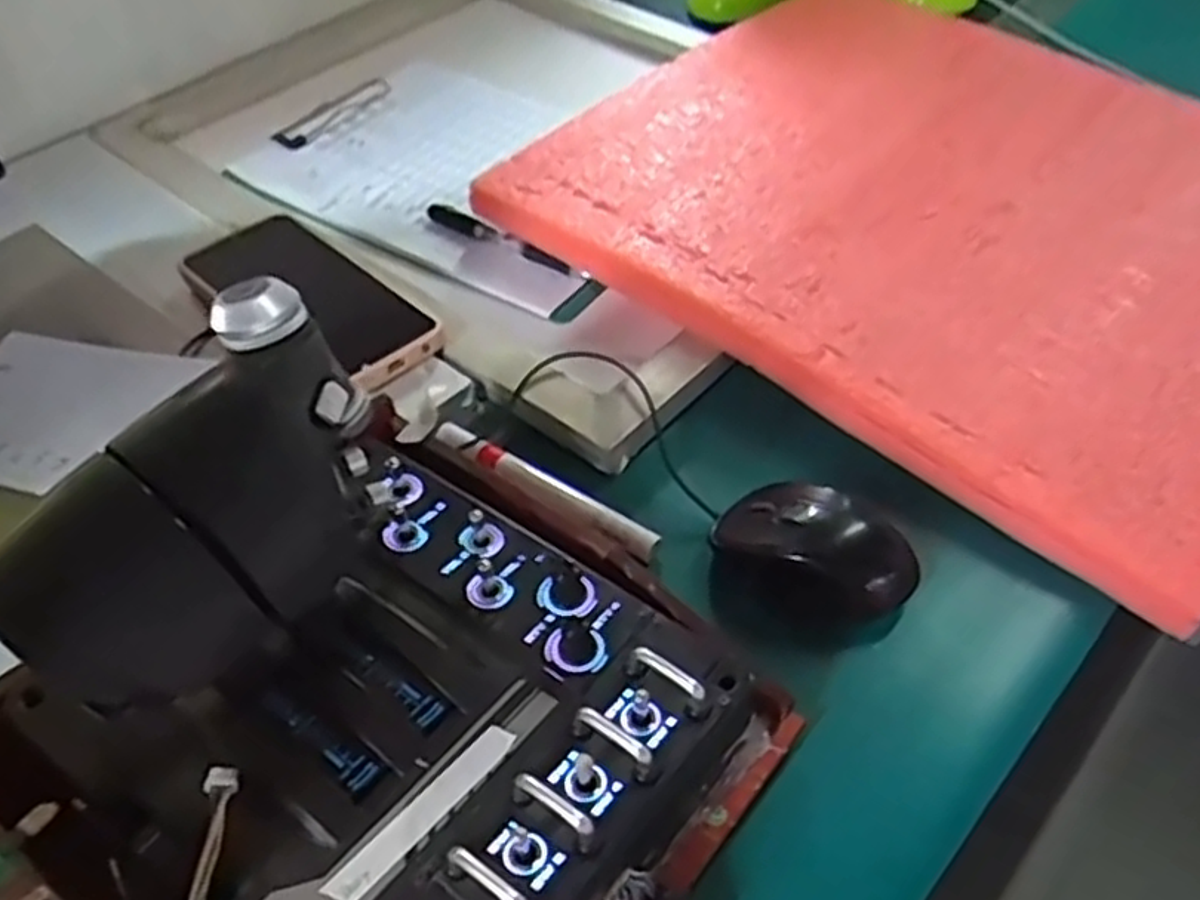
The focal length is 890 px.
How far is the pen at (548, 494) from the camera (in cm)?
47.5
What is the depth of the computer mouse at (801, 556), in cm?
44.3
